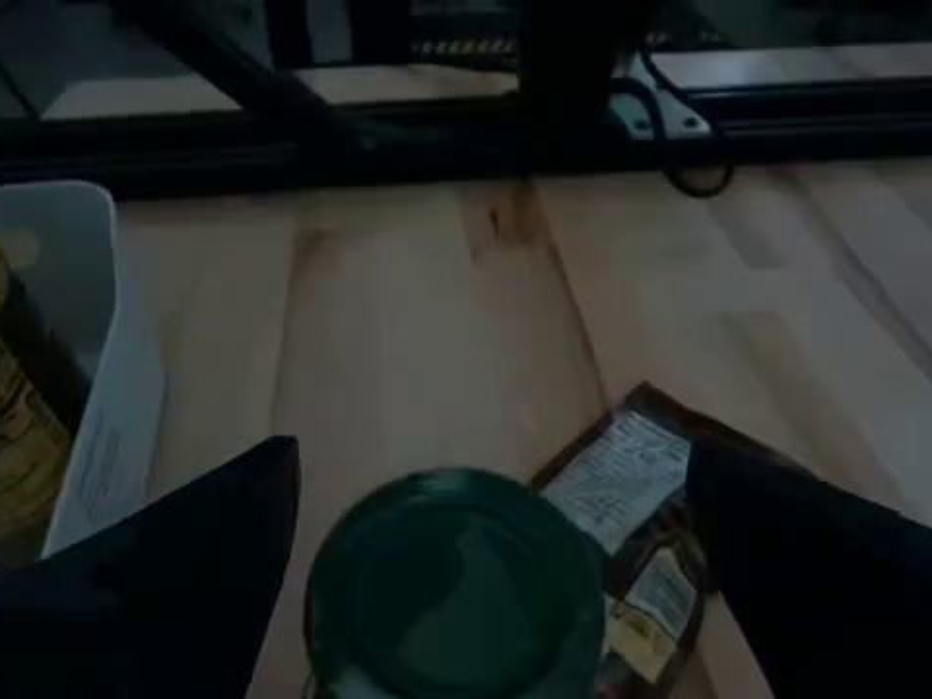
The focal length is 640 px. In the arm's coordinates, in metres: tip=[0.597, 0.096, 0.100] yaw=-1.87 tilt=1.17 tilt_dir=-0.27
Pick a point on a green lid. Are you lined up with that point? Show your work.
Green lid: at (453, 604)
Spot straight below the gripper: (504, 467)
Gap right in the picture ≈ -0.009 m
Gap up in the picture ≈ -0.024 m
Picture right, in the arm's axes = (cos(yaw), sin(yaw)) = (cos(-1.87), sin(-1.87)) = (-0.295, -0.956)
Picture up, in the arm's axes = (-sin(yaw), cos(yaw)) = (0.956, -0.295)
Move = gap right · picture right + gap up · picture up = -0.009 · (-0.295, -0.956) + (-0.024) · (0.956, -0.295) = (-0.020, 0.016) m
Goal = tip + move = (0.597, 0.096) + (-0.020, 0.016) = (0.577, 0.112) m
Length of the move = √((-0.020)² + 0.016²) = 0.026 m
Lined up (within 0.02 m)? 0.026 ≥ 0.02, so no
